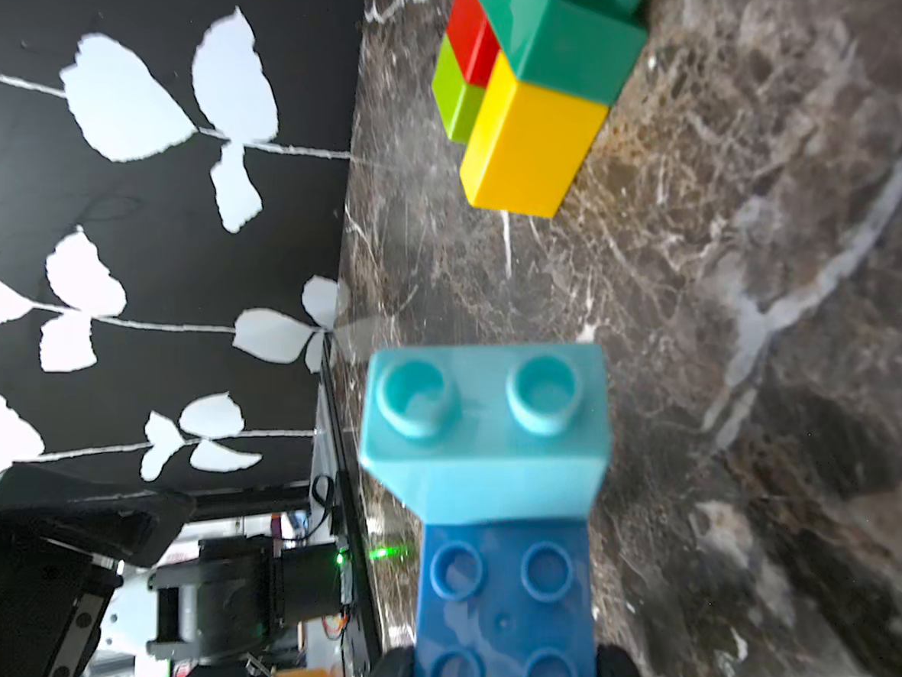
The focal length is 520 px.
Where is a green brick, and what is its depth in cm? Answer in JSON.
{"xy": [557, 1], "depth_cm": 12.2}
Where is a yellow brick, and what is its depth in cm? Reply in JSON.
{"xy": [537, 128], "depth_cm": 14.7}
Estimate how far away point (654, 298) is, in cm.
13.4
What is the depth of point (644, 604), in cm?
13.8
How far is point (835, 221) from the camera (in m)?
0.093
